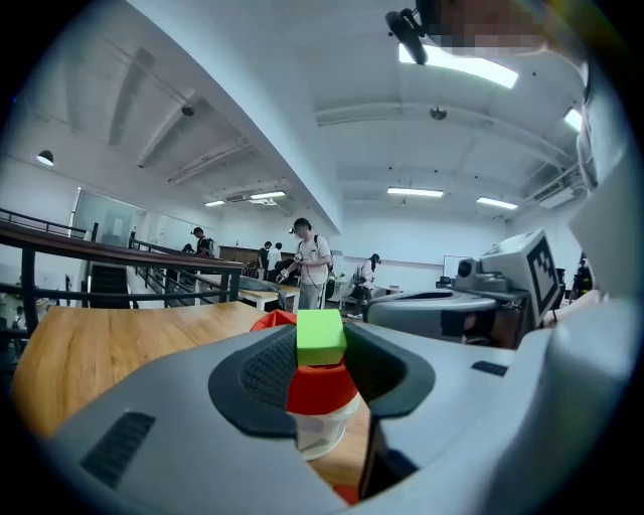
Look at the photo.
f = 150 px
Tell me how far into the scene point (339, 165) sits, measured from the camera. 330 cm
Please tell me the depth of point (206, 177) as seen from the camera. 385 cm
In this picture, how far from the camera is point (422, 237)? 399 cm
Please report the distance between the lens and point (366, 157). 290 cm
At what distance from the camera does point (441, 211) appear? 388 cm
Is it more than 200 cm from the camera to point (434, 194)? yep
Distance of point (378, 244) from the lens? 432 cm
